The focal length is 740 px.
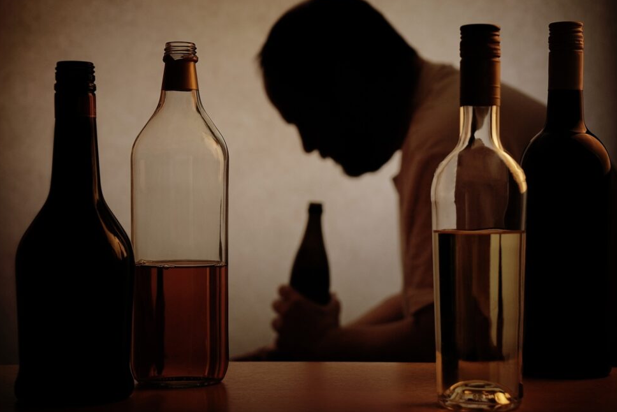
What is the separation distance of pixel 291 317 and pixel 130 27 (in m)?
1.00

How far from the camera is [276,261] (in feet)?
7.26

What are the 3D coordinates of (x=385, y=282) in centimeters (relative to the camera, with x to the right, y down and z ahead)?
(23, 23, 219)

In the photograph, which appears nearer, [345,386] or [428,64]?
[345,386]

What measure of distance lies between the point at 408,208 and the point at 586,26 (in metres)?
0.90

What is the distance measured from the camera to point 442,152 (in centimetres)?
152

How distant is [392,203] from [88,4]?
1.10 m

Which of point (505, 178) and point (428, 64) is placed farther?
point (428, 64)

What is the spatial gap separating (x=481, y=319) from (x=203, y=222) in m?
0.23

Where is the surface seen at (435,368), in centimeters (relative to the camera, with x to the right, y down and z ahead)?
(11, 14, 64)

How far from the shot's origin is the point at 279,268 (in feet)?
7.26

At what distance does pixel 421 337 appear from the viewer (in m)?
1.79

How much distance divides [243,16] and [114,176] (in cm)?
62

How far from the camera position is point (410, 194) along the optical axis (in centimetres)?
158

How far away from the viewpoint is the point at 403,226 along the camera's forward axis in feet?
5.81

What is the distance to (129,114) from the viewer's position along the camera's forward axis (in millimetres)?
2218

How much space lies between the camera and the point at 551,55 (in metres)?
0.59

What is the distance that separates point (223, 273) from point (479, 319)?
20cm

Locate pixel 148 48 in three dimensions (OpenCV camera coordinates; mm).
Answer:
(-483, -477, 2229)

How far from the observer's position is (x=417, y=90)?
1.93 m

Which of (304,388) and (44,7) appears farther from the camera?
(44,7)
